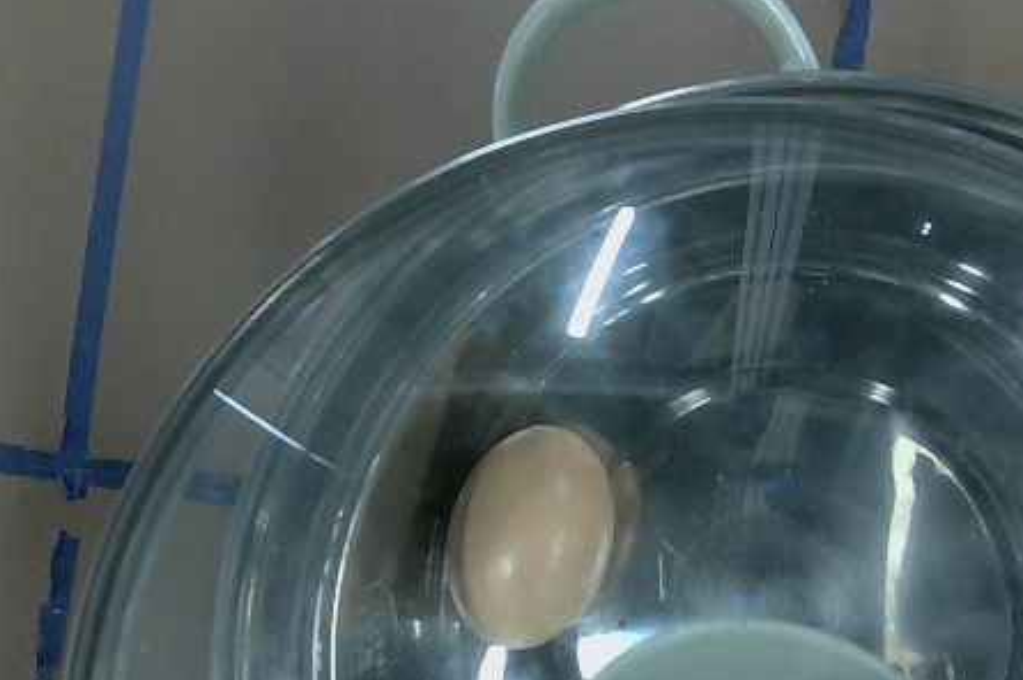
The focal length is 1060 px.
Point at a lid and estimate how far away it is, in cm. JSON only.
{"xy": [952, 536], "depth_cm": 28.2}
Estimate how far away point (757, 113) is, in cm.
20.5
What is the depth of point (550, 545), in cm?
26.5
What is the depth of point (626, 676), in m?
0.156
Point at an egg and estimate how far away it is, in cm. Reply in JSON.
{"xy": [534, 536], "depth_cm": 26.4}
